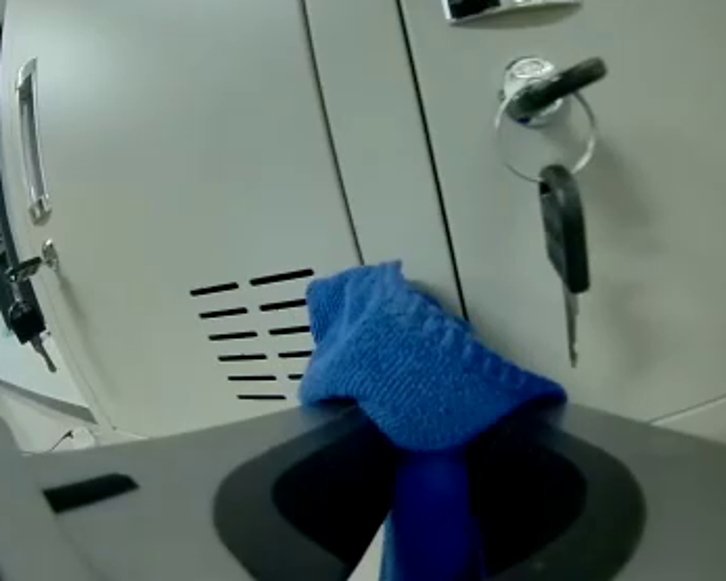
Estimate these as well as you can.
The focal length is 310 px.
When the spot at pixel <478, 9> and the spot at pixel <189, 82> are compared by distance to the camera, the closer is the spot at pixel <478, 9>.
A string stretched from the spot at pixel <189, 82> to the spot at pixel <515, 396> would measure 15.7 cm.
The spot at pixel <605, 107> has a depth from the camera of 6.6 cm.
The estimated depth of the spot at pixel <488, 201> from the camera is 8.9 cm.
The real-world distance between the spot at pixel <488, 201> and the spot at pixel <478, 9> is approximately 6.0 cm.
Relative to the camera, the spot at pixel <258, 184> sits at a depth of 11.2 cm.
